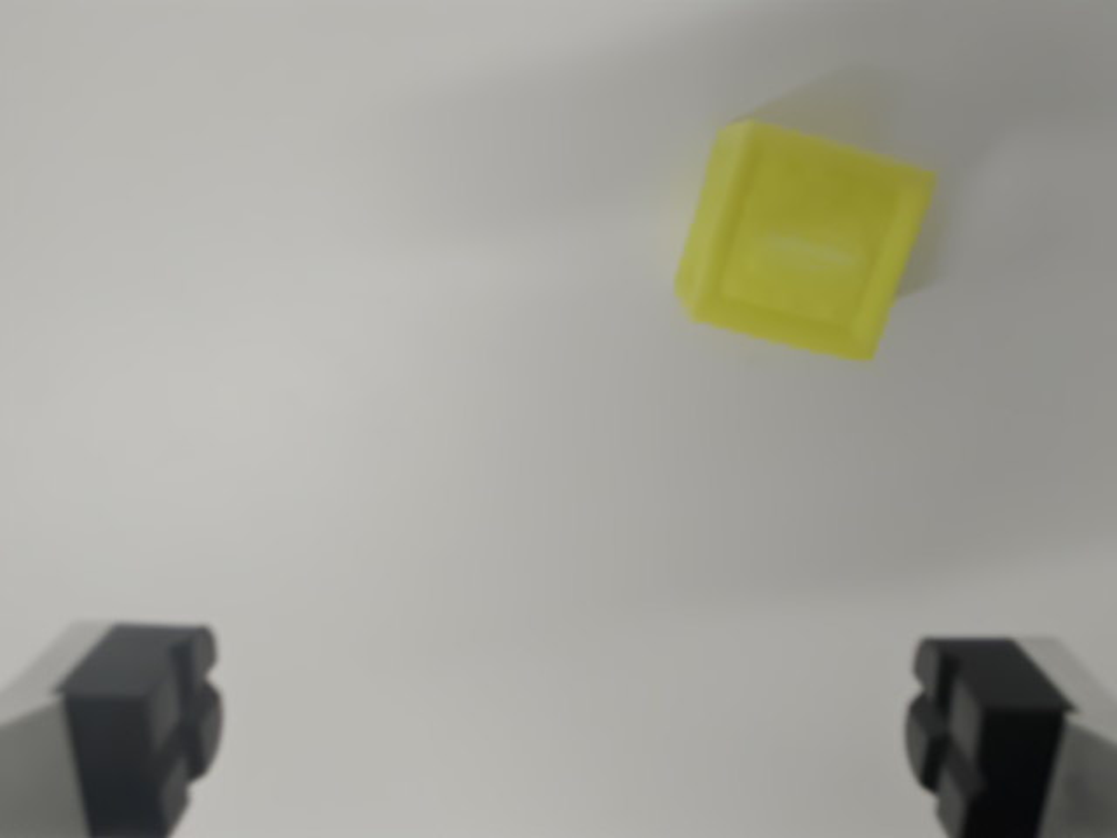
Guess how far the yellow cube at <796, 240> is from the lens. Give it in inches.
Around 9.6 inches

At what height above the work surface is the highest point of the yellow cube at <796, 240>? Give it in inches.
Around 2.2 inches

